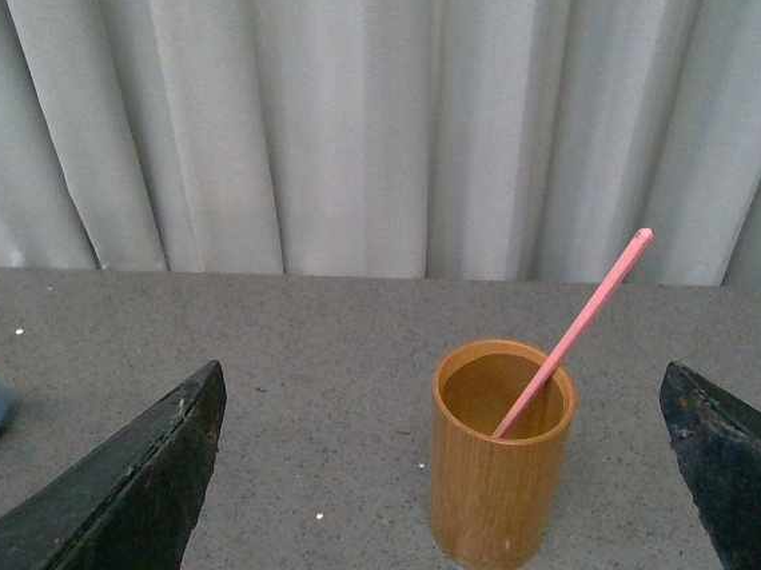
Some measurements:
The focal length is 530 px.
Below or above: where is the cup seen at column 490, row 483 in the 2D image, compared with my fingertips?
The cup seen at column 490, row 483 appears below the fingertips in the 2D image.

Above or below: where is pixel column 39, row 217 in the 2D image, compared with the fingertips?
In the 2D image, pixel column 39, row 217 is above the fingertips.

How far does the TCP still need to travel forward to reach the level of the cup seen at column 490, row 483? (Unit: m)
Roughly 0.12 metres.

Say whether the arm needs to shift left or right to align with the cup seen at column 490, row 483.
Right, I think.

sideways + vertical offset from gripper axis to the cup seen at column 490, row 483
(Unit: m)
Go 0.05 metres right and 0.19 metres down.

